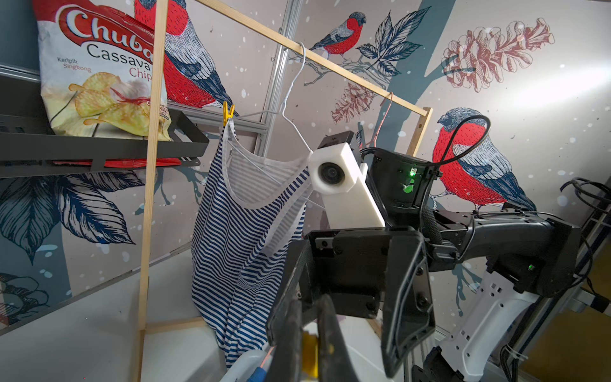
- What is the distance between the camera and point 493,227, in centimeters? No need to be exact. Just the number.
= 28
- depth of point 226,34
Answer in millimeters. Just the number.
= 611
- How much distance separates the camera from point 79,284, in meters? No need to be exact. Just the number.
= 0.50
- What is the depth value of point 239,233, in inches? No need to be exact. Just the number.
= 19
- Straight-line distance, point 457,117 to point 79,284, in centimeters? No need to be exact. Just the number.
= 107
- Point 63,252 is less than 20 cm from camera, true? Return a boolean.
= False
